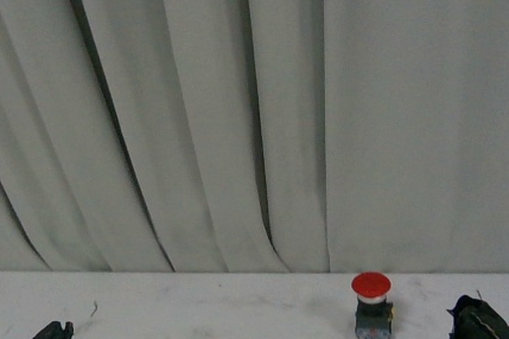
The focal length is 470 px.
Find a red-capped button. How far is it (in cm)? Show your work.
Position in the image: (371, 283)
Edges: (351, 285), (390, 285)
Size in pixels = 390 - 351 = 39 px
True size: about 3.7 cm
Distance = focal length * true size / size in pixels = 470 * 3.7 / 39 = 44.6 cm
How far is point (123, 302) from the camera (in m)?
0.665
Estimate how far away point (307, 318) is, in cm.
55.9
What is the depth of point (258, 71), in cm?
47.4
